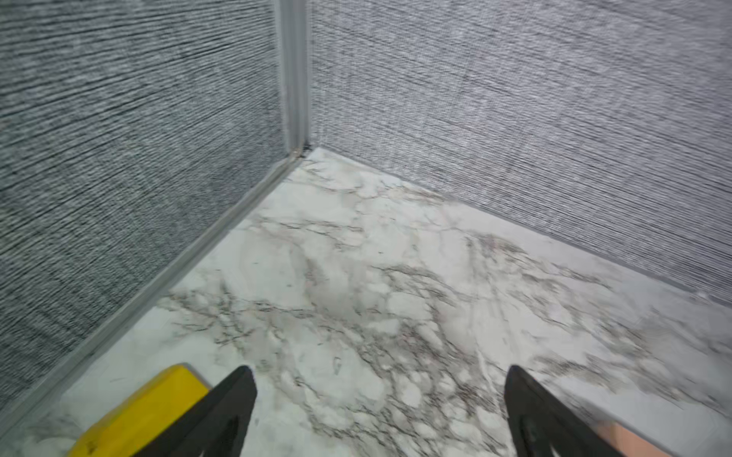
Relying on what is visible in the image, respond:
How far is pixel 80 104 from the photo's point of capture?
22.6 cm

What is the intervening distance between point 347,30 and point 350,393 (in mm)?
483

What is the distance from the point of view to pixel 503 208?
510mm

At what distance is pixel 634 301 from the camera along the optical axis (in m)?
0.410

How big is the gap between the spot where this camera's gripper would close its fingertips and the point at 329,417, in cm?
18.6

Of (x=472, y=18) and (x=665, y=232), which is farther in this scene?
(x=665, y=232)

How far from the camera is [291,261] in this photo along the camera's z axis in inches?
13.00

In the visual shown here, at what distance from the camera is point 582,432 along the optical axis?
2.56 inches

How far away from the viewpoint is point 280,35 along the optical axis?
42.6 cm

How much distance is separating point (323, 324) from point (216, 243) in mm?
172

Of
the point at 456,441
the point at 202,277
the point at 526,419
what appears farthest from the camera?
the point at 202,277

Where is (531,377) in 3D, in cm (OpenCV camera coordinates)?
(5.3, 4.6, 8.6)

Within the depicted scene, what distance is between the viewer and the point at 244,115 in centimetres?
41.1

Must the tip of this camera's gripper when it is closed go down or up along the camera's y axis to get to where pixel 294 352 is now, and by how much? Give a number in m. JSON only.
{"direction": "down", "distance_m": 0.066}

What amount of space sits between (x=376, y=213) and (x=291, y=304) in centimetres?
18.7

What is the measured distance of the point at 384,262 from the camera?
355 mm

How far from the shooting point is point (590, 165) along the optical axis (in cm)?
42.4

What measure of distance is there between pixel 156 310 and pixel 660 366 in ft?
2.029

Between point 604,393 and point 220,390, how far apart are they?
41.2cm

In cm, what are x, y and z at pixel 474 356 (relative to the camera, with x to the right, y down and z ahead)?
(11.9, 13.8, 30.5)

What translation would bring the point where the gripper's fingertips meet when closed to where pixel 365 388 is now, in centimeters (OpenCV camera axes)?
(-0.9, 9.7, 16.4)

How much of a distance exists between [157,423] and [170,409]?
1.0 centimetres

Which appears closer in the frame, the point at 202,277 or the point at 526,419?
the point at 526,419

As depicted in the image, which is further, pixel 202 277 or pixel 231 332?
pixel 202 277

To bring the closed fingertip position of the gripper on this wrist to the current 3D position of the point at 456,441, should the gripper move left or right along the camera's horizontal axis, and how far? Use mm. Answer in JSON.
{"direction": "right", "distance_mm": 79}

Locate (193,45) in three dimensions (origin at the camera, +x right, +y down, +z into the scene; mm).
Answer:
(-214, -207, 301)

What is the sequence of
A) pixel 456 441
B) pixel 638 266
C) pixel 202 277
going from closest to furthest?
pixel 456 441, pixel 202 277, pixel 638 266
